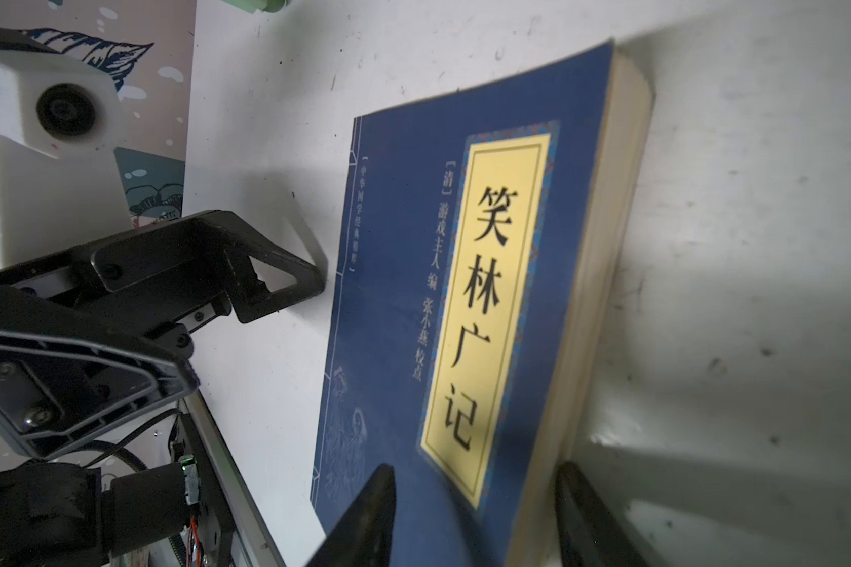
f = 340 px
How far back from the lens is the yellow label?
9.1 centimeters

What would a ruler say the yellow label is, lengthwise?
9.3 centimeters

